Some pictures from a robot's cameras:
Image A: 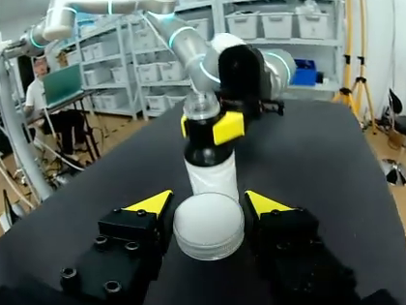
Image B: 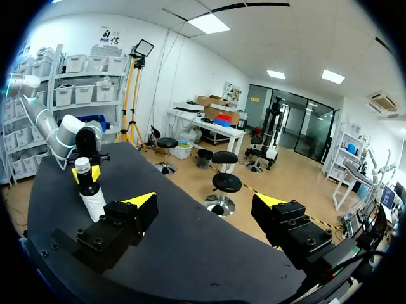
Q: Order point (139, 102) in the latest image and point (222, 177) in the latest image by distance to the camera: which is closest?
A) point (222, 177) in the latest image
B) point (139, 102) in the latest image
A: A
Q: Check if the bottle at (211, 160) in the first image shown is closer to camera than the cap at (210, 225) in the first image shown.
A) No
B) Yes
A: A
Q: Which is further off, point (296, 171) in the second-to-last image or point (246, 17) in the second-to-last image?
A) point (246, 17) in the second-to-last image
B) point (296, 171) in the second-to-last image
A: A
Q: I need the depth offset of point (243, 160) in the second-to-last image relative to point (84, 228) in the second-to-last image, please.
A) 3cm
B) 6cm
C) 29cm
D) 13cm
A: D
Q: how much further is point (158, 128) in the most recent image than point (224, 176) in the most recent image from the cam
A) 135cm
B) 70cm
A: A
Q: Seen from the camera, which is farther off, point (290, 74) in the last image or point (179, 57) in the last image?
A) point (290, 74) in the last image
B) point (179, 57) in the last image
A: A
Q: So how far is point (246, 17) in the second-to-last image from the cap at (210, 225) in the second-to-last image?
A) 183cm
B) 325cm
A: A
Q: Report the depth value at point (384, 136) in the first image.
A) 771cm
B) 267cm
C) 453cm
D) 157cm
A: D
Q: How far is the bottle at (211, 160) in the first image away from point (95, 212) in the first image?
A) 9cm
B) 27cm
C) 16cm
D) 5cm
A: B
